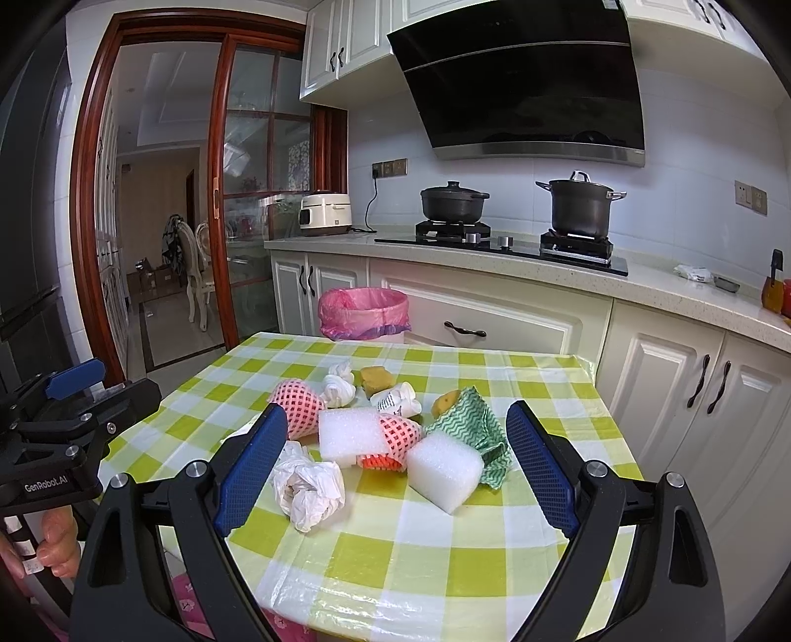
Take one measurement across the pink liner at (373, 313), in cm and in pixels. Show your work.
Actual size ≈ 23.7 cm
Edge pixels: (317, 315), (409, 312)
Size in the image = sqrt((409 - 317)^2 + (315 - 312)^2) = 92 px
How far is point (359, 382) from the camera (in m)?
0.54
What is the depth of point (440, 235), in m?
1.04
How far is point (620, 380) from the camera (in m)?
0.55
